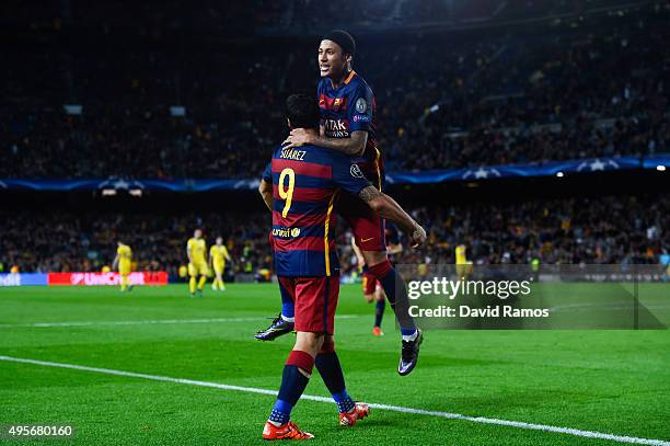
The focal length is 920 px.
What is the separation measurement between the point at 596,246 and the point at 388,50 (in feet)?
69.3

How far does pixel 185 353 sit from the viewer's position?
484 inches

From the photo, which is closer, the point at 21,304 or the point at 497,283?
the point at 497,283

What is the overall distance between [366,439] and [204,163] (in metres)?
48.3

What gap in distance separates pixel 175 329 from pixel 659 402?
1045cm

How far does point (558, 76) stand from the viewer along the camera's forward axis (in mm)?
49656

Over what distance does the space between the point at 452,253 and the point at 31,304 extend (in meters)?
26.6

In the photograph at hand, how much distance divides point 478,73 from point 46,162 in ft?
83.4

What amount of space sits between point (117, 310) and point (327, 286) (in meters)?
17.3

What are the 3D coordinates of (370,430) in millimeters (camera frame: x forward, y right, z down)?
(6480, 251, 1459)

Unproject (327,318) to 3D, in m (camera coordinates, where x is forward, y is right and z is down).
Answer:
(6.30, -0.05, 0.65)

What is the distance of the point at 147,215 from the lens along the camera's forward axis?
55188mm

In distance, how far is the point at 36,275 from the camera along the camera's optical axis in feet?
150

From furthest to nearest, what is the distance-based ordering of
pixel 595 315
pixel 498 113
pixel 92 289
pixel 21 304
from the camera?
pixel 498 113 > pixel 92 289 > pixel 21 304 > pixel 595 315

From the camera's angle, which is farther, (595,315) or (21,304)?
(21,304)

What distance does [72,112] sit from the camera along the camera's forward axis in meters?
54.1

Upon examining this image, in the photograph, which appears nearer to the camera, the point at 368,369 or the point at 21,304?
the point at 368,369

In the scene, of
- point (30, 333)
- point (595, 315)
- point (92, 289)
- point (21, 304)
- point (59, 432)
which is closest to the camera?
point (59, 432)

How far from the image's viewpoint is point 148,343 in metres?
13.8

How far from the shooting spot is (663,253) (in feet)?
135

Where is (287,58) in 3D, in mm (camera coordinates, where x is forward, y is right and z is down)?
(60094, -3113, -10736)

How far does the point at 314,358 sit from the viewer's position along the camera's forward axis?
642cm

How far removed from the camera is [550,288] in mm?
31719
